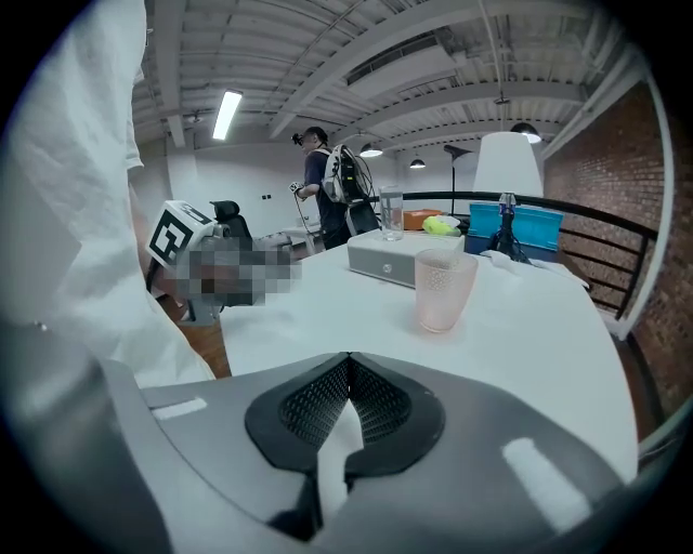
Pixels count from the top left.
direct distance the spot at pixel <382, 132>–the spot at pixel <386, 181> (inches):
61
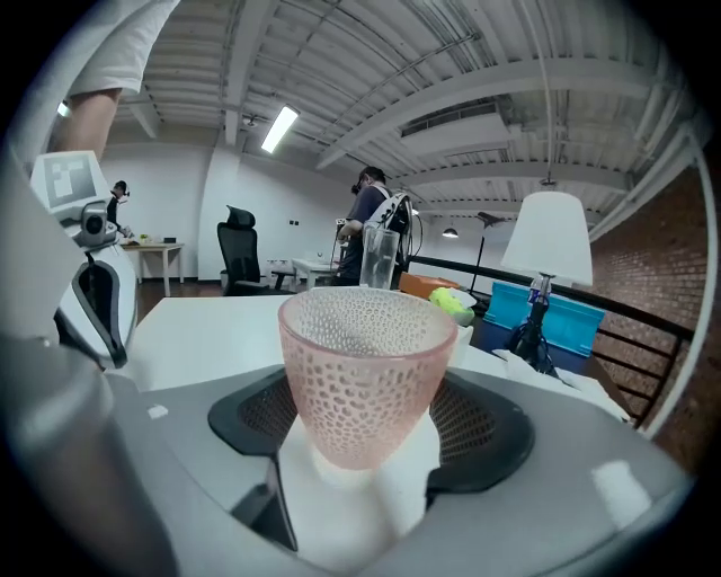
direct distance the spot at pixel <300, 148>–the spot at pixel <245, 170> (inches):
49
